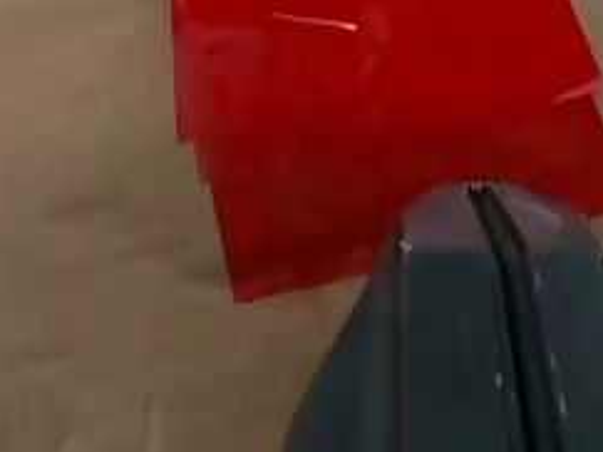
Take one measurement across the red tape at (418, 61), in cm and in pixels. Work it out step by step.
Actual size ≈ 5.0 cm
Edges: (178, 122), (577, 22)
Size in pixels = √((577 - 178)² + (122 - 22)²) = 411 px
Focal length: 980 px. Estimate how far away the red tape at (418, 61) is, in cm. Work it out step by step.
Distance = focal length · actual size / size in pixels = 980 · 5.0 / 411 = 11.9 cm
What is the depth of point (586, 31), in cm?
12.2
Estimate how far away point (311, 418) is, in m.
0.07
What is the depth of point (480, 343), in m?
0.07
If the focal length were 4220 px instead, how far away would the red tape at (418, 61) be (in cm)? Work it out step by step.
Distance = focal length · actual size / size in pixels = 4220 · 5.0 / 411 = 51.3 cm
